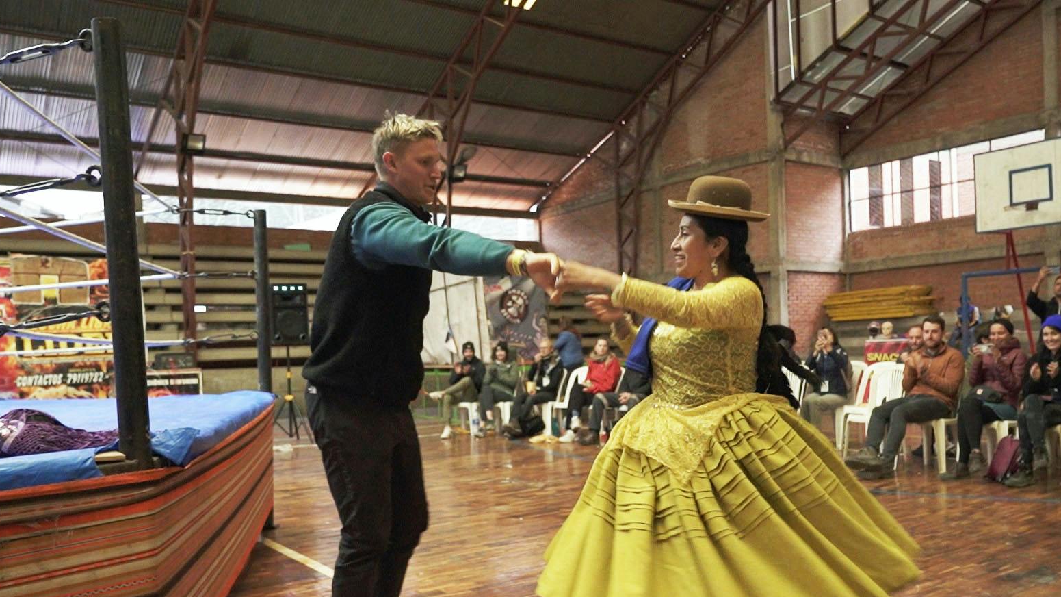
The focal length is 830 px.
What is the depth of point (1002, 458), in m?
5.688
